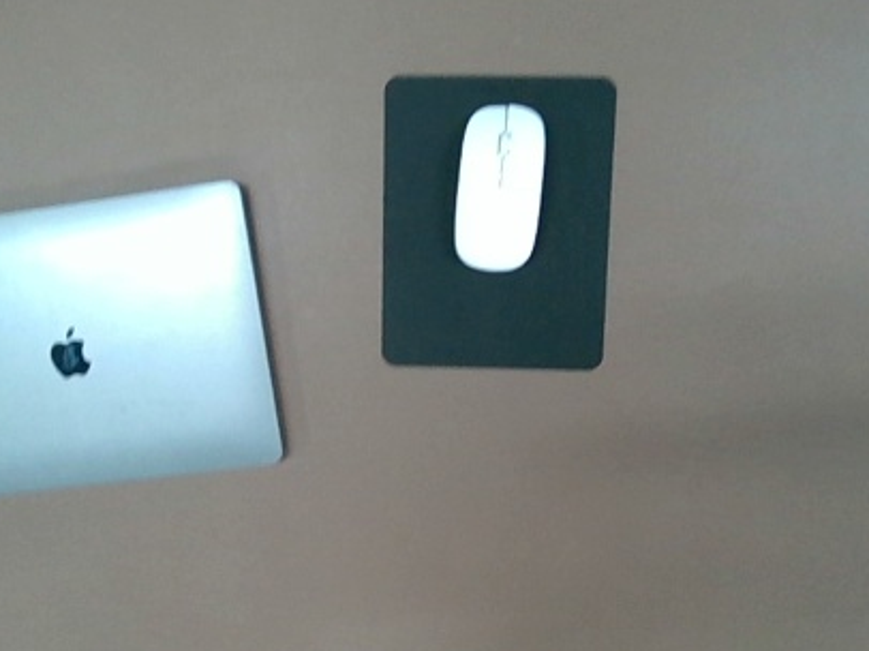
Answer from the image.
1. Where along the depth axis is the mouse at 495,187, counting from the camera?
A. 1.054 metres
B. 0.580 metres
B
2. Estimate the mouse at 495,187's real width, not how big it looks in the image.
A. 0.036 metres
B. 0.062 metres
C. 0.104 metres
B
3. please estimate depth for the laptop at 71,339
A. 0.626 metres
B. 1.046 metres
A
